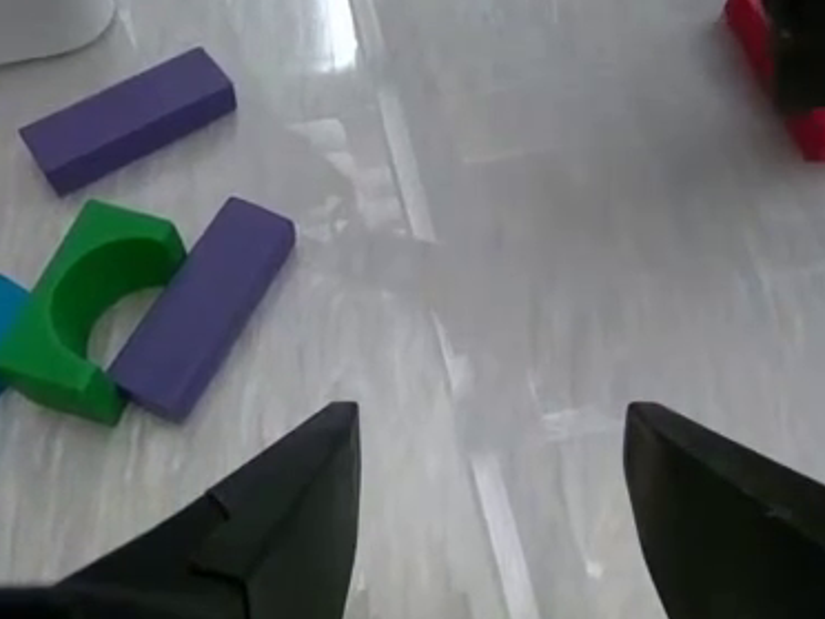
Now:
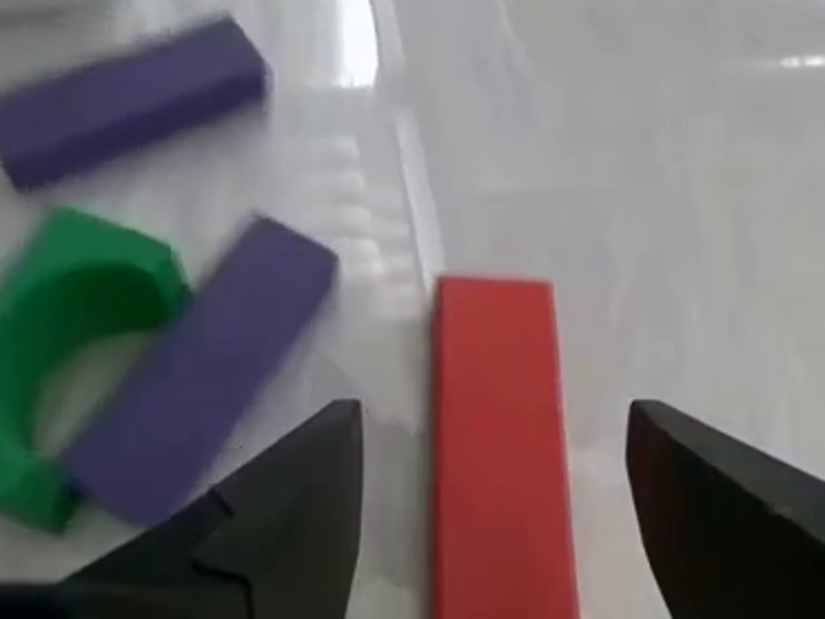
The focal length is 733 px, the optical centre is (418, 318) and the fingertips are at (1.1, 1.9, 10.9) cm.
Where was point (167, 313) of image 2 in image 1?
[173, 272]
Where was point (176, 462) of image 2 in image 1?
[189, 372]
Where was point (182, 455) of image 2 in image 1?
[194, 367]
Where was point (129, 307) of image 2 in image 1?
[149, 267]
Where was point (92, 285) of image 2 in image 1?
[120, 254]
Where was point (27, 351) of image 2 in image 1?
[80, 304]
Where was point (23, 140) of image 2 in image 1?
[55, 155]
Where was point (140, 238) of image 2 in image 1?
[152, 219]
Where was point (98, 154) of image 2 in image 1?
[115, 161]
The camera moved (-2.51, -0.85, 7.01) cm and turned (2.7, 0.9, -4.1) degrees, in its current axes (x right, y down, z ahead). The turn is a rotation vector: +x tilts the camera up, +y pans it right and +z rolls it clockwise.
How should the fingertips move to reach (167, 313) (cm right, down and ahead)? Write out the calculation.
In image 1: (173, 272)
Lens distortion: small
Corrected for the turn = (173, 272) rotated by (-2.7, -0.9, 4.1) degrees = (163, 289)
Shift in y = 289 - 313 = -24 px
Pixels from centre = 289 - 318 = -29 px
Depth = (focal length · move down - pixels from centre · move ahead) / shift = (733 · (-0.85) - (-29) · 7.01) / (-24) = (-623.05 - (-203.29)) / (-24) = -419.76 / (-24) = 17.5 cm
Right of the camera = (x - centre x) · depth / focal length = (167 - 418) · 17.5 / 733 = -6.0 cm
Down from the camera = (y - centre y) · depth / focal length = (313 - 318) · 17.5 / 733 = -0.1 cm
Offset = (right, down, depth) - fingertips = (-6.0, -0.1, 17.5) - (1.1, 1.9, 10.9) = (-7.1, -2.0, 6.6) cm
Between the fingers? no
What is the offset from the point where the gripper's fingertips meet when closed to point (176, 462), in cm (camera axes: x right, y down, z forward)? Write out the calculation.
In image 1: (189, 372)
Lens distortion: small
Corrected for the turn = (189, 372) rotated by (-2.7, -0.9, 4.1) degrees = (171, 390)
Shift in y = 390 - 462 = -72 px
Pixels from centre = 390 - 318 = 72 px
Depth = (focal length · move down - pixels from centre · move ahead) / shift = (733 · (-0.85) - 72 · 7.01) / (-72) = (-623.05 - 504.72) / (-72) = -1127.77 / (-72) = 15.7 cm
Right of the camera = (x - centre x) · depth / focal length = (176 - 418) · 15.7 / 733 = -5.2 cm
Down from the camera = (y - centre y) · depth / focal length = (462 - 318) · 15.7 / 733 = 3.1 cm
Offset = (right, down, depth) - fingertips = (-5.2, 3.1, 15.7) - (1.1, 1.9, 10.9) = (-6.3, 1.2, 4.8) cm
Between the fingers? no
